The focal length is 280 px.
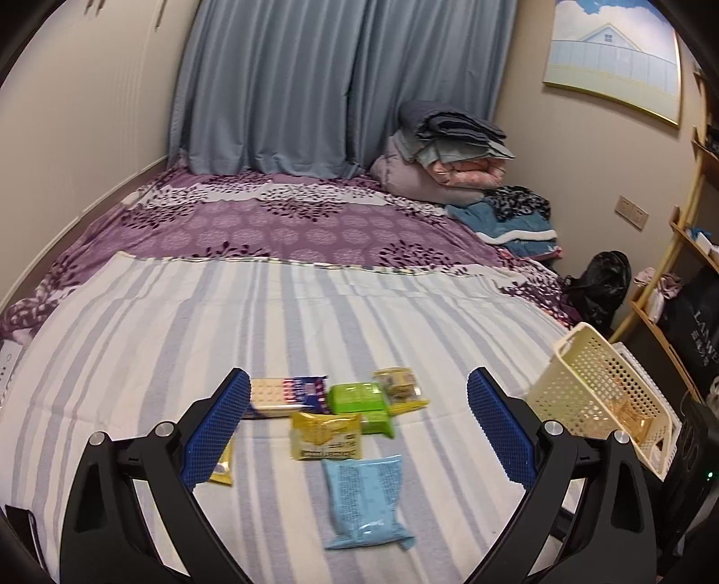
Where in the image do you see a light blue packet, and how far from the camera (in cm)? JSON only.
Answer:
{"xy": [364, 499], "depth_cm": 19.8}

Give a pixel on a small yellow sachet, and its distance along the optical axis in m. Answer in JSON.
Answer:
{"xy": [224, 467], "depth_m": 0.207}

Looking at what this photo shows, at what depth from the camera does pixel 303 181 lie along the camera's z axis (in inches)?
49.66

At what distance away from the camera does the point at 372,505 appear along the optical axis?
0.190 meters

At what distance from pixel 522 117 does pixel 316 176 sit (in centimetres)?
131.5

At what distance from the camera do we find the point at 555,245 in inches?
43.99

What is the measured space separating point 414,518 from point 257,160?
149.5 cm

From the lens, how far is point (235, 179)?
115.3cm

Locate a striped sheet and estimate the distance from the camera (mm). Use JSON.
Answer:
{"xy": [225, 323], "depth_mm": 399}

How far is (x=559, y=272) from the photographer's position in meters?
1.125

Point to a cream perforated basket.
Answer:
(598,395)

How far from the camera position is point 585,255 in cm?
97.0

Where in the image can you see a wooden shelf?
(665, 343)

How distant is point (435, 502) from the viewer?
218mm

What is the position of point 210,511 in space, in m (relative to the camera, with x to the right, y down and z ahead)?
(-0.135, 0.200, 0.169)

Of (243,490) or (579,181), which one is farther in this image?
(579,181)

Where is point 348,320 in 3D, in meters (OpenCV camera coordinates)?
(-0.013, 0.042, 0.452)

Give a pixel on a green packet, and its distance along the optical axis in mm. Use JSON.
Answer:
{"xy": [360, 400], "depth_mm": 295}

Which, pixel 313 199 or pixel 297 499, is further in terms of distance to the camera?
pixel 313 199

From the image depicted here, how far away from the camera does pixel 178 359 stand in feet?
1.023

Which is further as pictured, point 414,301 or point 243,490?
point 414,301

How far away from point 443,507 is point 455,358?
0.792 ft

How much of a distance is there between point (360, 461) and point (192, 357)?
254mm
